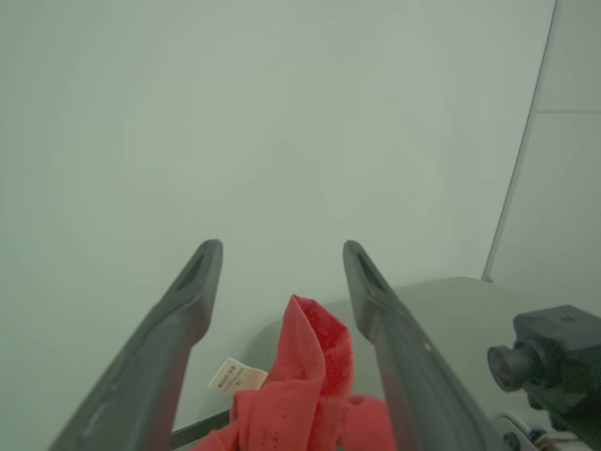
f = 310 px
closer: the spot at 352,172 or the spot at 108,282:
The spot at 108,282.
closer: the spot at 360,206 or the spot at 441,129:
The spot at 360,206.
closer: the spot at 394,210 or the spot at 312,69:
The spot at 312,69.
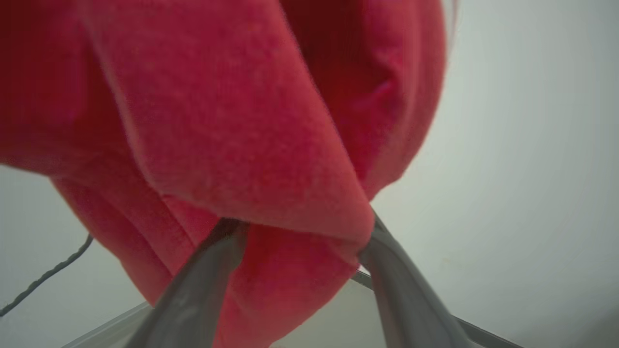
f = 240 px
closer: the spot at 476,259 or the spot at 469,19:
The spot at 469,19.
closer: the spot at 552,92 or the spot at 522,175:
The spot at 552,92.
